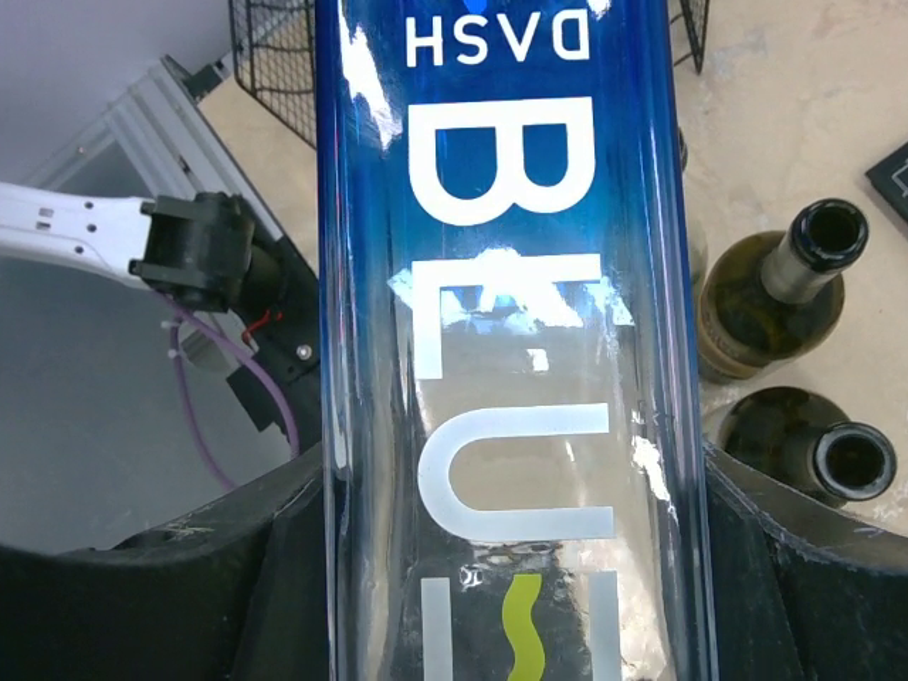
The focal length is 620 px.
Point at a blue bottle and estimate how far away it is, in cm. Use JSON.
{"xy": [517, 525], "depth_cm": 9.4}
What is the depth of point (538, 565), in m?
0.094
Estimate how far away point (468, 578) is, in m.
0.094
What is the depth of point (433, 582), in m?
0.094
